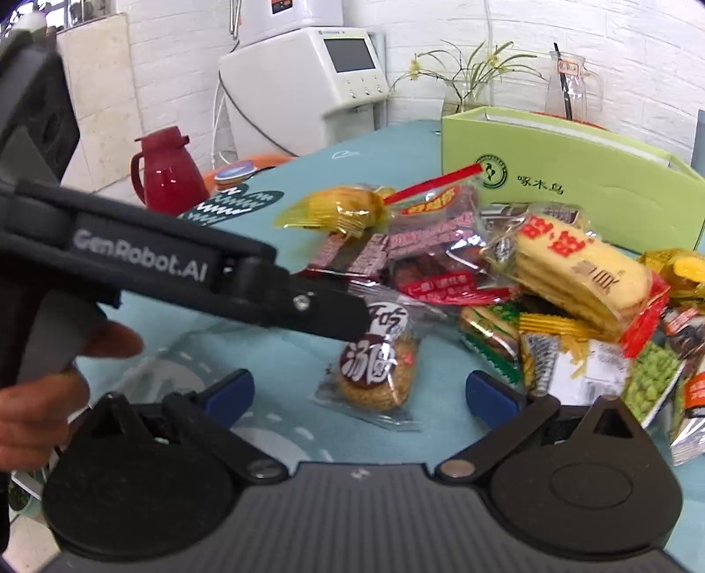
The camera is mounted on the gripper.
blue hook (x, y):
Not found
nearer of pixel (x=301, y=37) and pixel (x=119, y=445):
pixel (x=119, y=445)
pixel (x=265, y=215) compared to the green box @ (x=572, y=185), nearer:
green box @ (x=572, y=185)
